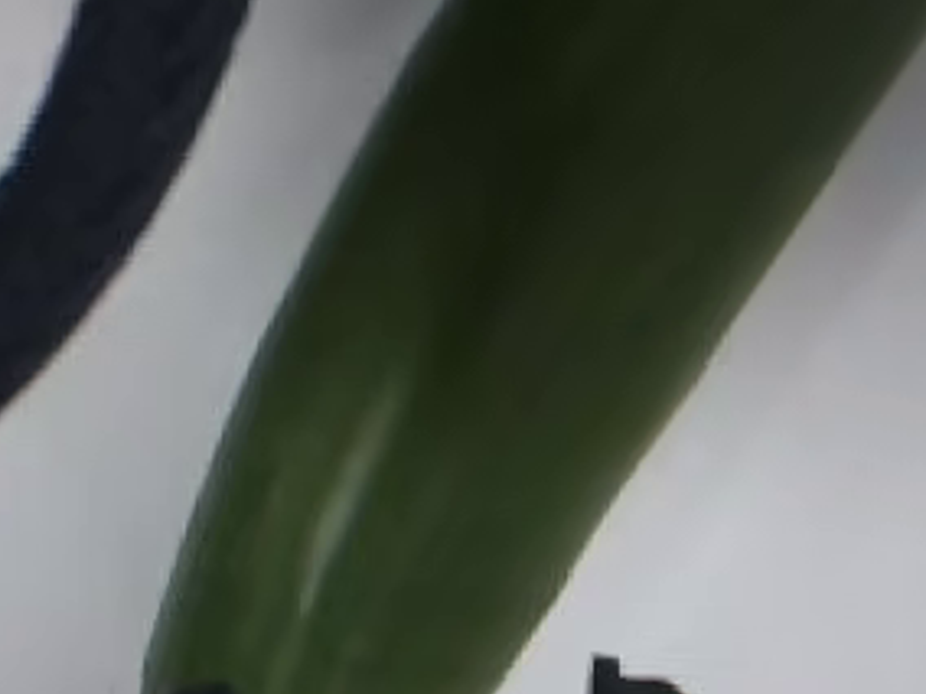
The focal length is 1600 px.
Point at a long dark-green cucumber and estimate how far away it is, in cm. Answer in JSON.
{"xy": [614, 265], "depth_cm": 15.4}
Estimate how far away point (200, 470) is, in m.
0.22
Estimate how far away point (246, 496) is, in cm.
17.2
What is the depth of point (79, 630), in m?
0.23
